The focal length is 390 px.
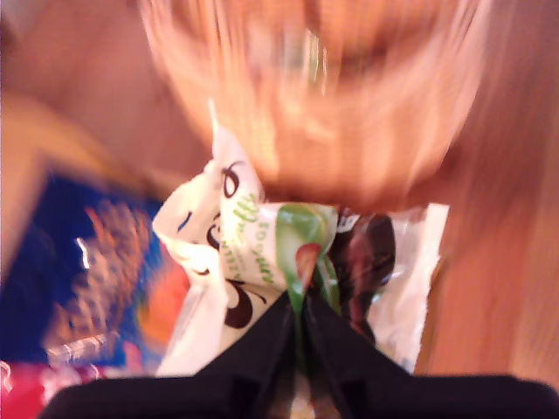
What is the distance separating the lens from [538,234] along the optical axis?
0.950ft

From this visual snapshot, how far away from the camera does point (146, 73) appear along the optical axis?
429 mm

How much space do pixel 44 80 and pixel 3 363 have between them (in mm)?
366

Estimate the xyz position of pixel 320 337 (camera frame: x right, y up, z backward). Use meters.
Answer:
(0.009, -0.030, -0.096)

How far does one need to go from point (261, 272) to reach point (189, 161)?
0.894 ft

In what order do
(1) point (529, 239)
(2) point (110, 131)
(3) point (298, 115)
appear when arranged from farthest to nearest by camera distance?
(2) point (110, 131) > (1) point (529, 239) > (3) point (298, 115)

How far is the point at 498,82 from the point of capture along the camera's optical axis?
34.8 centimetres

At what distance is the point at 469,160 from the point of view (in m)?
0.32

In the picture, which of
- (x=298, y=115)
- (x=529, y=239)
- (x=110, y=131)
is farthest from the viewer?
(x=110, y=131)

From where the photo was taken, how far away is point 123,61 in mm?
443

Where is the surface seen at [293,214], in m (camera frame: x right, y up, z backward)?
(0.002, 0.000, -0.115)

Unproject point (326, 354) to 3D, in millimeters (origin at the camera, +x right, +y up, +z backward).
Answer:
(9, -31, -88)

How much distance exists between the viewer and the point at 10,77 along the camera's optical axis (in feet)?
1.53

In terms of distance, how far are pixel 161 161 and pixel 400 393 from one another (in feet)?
1.17

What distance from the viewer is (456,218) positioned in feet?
1.00

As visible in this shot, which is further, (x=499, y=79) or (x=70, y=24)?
(x=70, y=24)

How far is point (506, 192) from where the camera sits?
0.31 meters

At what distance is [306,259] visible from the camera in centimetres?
11.3

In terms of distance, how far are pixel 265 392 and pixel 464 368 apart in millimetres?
232

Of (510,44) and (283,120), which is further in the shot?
(510,44)

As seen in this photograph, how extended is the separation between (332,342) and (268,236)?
0.119 ft

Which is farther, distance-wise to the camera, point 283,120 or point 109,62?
point 109,62

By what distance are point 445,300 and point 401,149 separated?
117 millimetres
